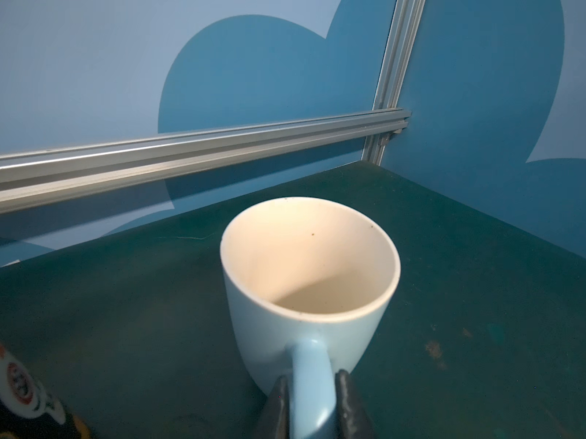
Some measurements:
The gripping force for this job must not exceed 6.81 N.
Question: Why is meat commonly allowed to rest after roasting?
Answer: Resting helps the meat retain its juices when it is carved.

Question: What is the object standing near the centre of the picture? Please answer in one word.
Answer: Mug

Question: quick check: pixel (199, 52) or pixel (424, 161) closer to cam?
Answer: Pixel (199, 52).

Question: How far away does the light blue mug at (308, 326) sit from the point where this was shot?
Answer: About 8.3 centimetres.

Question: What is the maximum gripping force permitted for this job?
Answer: The maximum permitted gripping force is 6.81 N.

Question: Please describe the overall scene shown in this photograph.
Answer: A light blue mug with a pale interior stands on a dark green surface, with its handle towards the camera and dark gripper fingers on either side of the handle. Behind it are blue panels with rounded, cloud-like shapes and a metal frame. Part of a dark object with a printed label is visible at the lower left.

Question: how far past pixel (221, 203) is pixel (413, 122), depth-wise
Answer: About 13.9 centimetres.

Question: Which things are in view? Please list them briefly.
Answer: Mug, gripper fingers, dark labelled object, metal rails, blue panels, green surface

